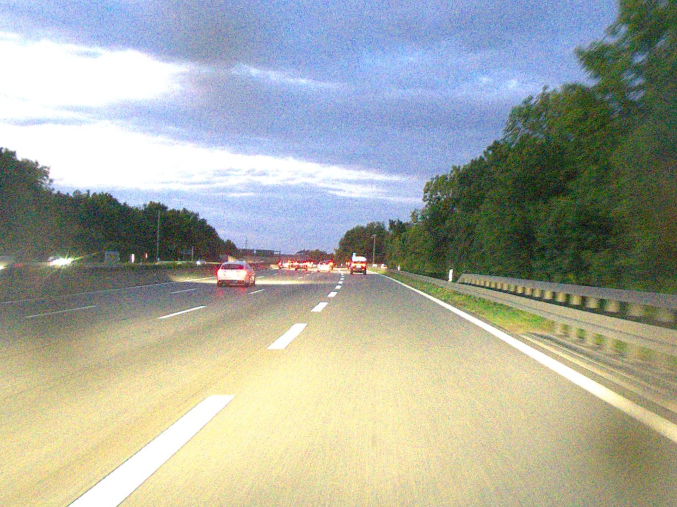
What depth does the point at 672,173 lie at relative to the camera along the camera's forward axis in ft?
67.5

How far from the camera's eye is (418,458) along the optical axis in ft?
23.0

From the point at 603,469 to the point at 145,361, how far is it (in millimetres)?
8929

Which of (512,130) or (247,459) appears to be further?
(512,130)

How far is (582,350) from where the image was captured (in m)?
14.9

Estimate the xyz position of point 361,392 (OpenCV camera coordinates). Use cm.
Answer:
(28, 158, 1051)

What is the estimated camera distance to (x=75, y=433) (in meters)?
8.09

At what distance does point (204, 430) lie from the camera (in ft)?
26.8

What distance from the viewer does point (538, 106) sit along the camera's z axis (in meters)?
44.7

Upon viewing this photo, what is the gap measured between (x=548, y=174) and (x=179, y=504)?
30957 mm

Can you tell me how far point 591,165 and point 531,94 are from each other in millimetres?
11541

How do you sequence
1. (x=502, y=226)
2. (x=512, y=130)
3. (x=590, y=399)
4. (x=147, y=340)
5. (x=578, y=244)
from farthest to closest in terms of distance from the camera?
(x=512, y=130) > (x=502, y=226) > (x=578, y=244) > (x=147, y=340) > (x=590, y=399)

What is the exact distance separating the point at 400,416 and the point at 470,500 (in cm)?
316

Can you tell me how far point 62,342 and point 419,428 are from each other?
34.9 ft

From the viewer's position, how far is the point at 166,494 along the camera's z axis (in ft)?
19.6

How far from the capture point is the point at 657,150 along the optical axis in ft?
69.8

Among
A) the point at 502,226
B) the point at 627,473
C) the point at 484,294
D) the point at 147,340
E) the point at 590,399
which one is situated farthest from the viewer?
the point at 502,226

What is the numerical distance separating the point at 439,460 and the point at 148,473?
7.22 feet

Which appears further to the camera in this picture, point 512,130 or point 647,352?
point 512,130

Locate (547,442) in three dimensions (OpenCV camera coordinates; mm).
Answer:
(1806, 1563, 7488)

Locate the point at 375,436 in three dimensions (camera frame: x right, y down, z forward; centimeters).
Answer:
(33, 156, 785)

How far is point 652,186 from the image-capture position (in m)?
20.9

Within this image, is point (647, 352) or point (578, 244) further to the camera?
point (578, 244)
